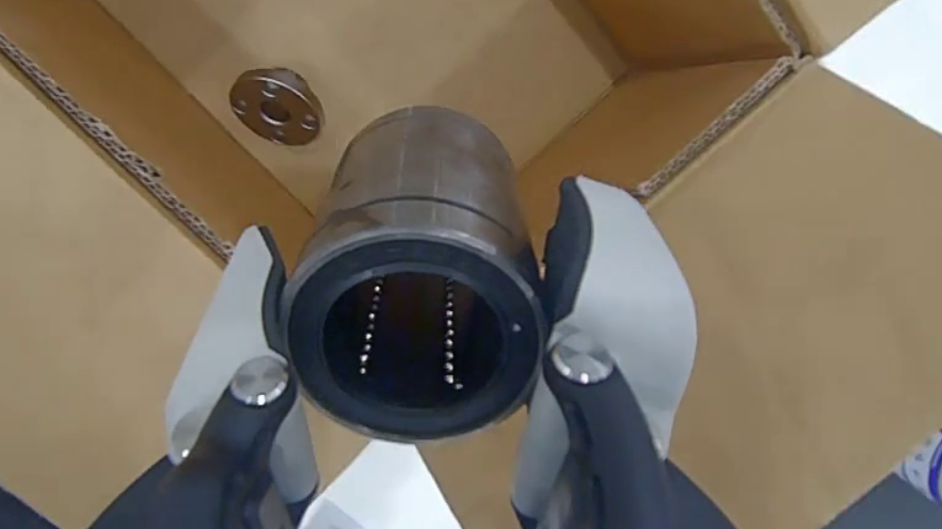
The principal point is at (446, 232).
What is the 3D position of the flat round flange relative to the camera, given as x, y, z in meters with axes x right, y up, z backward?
(-0.093, 0.073, -0.339)
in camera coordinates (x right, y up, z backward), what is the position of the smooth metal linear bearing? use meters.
(-0.004, 0.010, -0.112)
